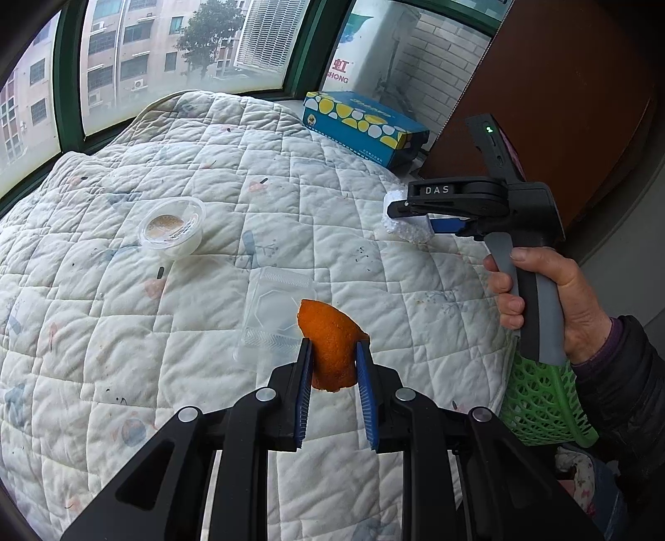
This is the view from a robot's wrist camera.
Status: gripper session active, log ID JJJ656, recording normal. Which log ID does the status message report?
The log ID is JJJ656.
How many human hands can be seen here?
Just one.
Is the quilt at pixel (125, 333) less than 7cm out from the lens?
No.
camera to the orange peel at pixel (331, 346) distance pls
Approx. 11.3cm.
I want to know how far the orange peel at pixel (331, 346) is from point (322, 155).
Approx. 37.0cm.
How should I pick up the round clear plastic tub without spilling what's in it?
Grip its sides gently and keep it level.
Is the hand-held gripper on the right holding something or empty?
It is holding a crumpled white item in its jaws.
